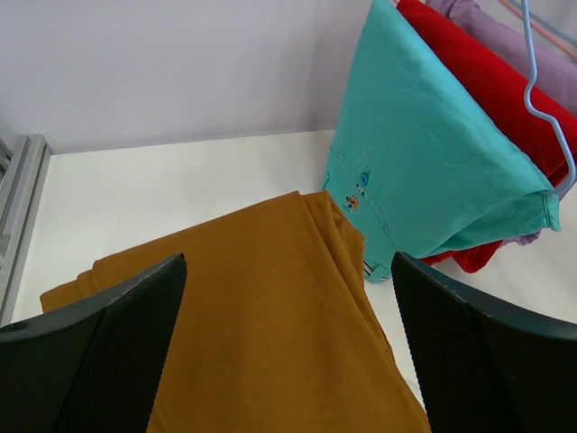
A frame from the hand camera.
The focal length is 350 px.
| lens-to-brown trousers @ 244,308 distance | 0.283m |
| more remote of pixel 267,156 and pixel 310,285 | pixel 267,156 |
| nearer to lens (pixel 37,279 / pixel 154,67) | pixel 37,279 |
